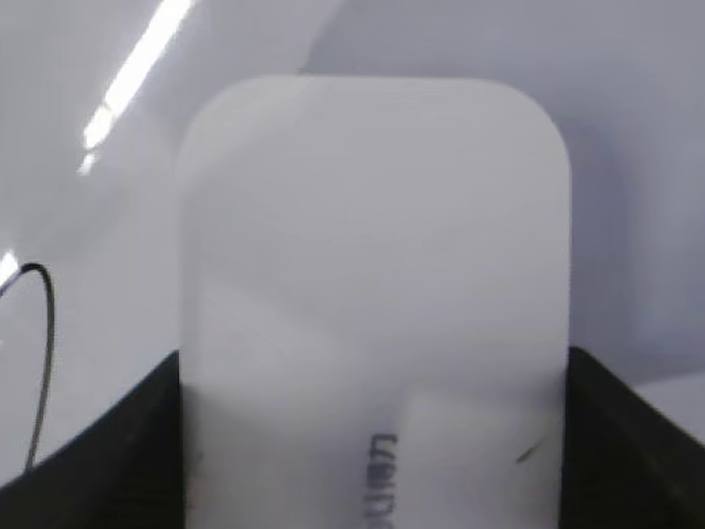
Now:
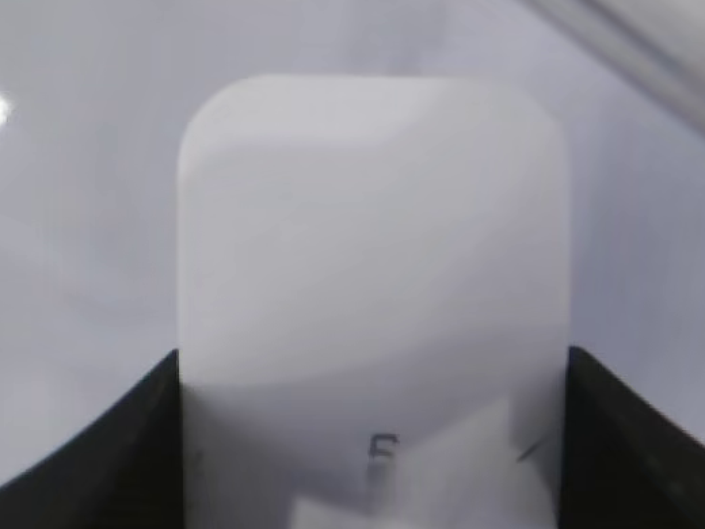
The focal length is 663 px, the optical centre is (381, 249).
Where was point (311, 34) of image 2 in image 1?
out of view
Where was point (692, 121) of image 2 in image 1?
out of view
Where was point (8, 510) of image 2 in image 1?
on the gripper
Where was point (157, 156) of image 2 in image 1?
[517, 54]
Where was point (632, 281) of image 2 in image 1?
out of view
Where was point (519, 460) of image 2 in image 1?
moved
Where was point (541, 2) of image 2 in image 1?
out of view
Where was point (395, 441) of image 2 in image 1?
moved
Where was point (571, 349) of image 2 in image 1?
on the gripper
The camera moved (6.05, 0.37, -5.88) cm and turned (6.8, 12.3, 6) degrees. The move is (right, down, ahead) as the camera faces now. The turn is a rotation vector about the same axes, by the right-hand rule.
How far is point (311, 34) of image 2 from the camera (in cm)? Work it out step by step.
Same point in image 1: out of view, so can't triangulate
Depth ≈ 19.5 cm
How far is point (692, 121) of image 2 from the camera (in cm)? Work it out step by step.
Same point in image 1: out of view, so can't triangulate
Depth ≈ 20.1 cm
